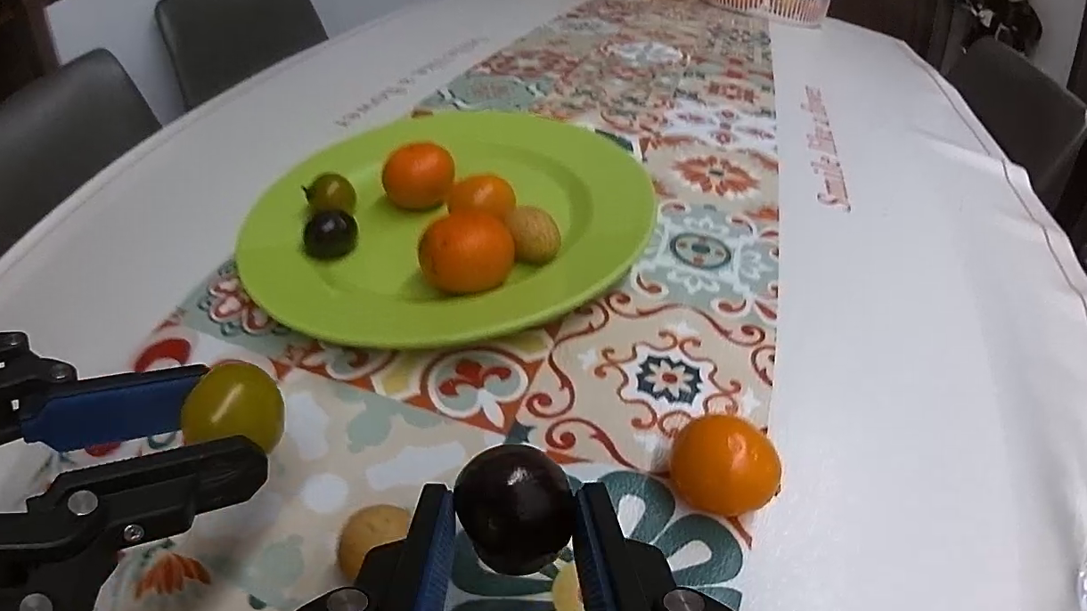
Query: If you rotated this photo by 180 degrees, would the dark purple fruit at column 512, row 494 be the lower of the two, compared with the tan fruit at column 532, row 225?
Result: no
Query: If a fog effect that thickens with distance were added to this image, which of the orange at column 725, row 467 or the tan fruit at column 532, row 225 would stay more clearly visible?
Result: the orange
Query: Moving the tan fruit at column 532, row 225 and the dark purple fruit at column 512, row 494 only sideways so that one eclipses the other as seen from the camera, which does the eclipsing, the tan fruit at column 532, row 225 or the dark purple fruit at column 512, row 494?
Result: the dark purple fruit
Query: Which has less clearance from the photo's bottom edge, the orange at column 725, row 467 or the tan fruit at column 532, row 225?
Result: the orange
Query: Moving the green plate at column 369, row 297 away from the photo's centre by pushing: which side is the pusher on, left or right?
Result: right
Query: If the image is cropped to the columns between its right edge and the orange at column 725, row 467's center, is the dark purple fruit at column 512, row 494's center inside the crop?
Result: no
